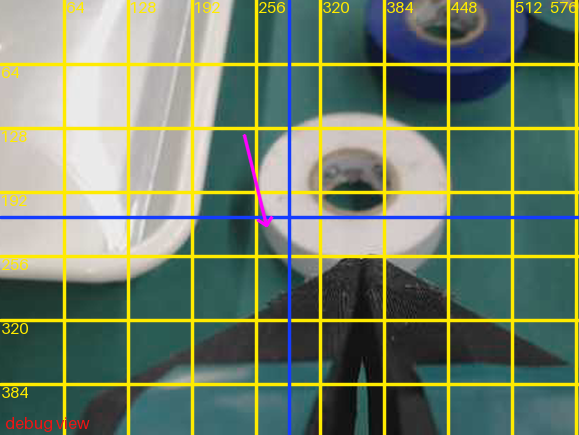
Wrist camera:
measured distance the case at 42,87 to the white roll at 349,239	0.166 metres
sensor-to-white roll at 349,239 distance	0.333 metres
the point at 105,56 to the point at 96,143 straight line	0.054 metres
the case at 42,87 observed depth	0.407 metres
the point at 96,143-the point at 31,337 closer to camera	the point at 31,337
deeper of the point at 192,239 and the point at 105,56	the point at 105,56
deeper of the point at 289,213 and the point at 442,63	the point at 442,63
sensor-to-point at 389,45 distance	0.403 metres
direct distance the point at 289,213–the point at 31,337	0.105 metres
